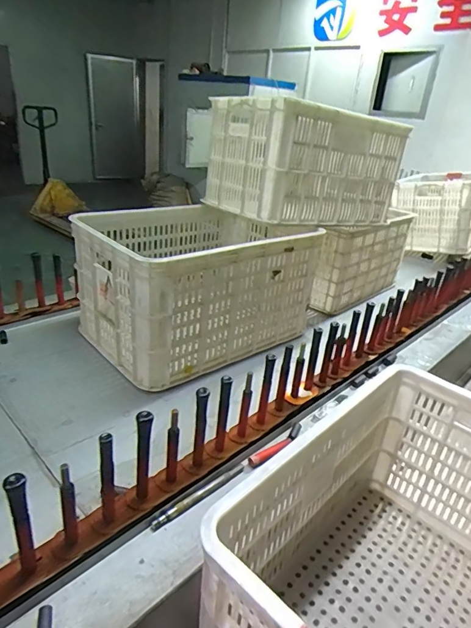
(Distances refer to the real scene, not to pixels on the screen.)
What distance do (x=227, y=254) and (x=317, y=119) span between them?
388 mm

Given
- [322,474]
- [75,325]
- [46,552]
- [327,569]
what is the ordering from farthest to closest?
1. [75,325]
2. [327,569]
3. [322,474]
4. [46,552]

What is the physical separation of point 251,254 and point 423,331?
63.8 centimetres

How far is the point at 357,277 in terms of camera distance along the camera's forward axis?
132.9cm

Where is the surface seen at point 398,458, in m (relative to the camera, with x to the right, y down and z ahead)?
(0.332, 0.295, 0.867)

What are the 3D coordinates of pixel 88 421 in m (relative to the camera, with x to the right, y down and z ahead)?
(-0.271, 0.199, 0.788)

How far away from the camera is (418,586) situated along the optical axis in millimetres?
721

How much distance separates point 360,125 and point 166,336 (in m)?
0.690

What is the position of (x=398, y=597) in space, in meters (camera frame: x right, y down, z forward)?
(0.267, 0.466, 0.700)

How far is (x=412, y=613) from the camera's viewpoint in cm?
67.9

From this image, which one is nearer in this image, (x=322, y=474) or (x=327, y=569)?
(x=322, y=474)

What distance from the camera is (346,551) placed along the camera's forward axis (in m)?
0.772

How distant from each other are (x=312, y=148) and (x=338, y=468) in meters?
0.695

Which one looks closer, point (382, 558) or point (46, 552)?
point (46, 552)

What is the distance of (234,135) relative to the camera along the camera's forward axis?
1043 millimetres

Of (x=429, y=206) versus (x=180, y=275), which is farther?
(x=429, y=206)

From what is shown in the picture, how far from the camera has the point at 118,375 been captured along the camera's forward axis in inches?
36.35

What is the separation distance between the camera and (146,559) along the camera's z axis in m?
0.552

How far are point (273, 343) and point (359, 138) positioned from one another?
0.550 metres

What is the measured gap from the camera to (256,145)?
0.984m

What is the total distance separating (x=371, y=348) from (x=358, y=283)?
0.341 meters

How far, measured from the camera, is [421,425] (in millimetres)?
804

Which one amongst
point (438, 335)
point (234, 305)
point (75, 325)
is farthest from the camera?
point (438, 335)
